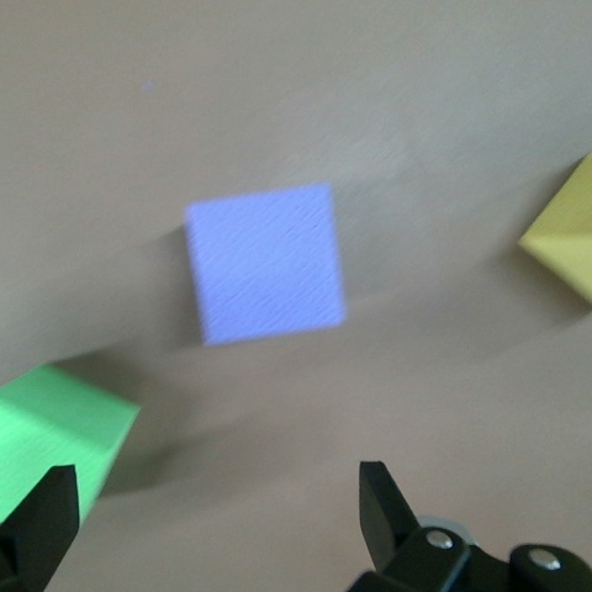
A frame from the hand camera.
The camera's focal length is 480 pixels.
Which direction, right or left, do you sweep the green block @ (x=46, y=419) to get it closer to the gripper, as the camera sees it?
right
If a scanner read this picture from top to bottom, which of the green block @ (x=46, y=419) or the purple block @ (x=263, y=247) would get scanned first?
the purple block
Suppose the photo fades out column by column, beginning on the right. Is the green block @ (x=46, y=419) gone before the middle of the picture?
no
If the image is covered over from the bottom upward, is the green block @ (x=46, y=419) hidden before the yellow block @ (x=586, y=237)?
yes
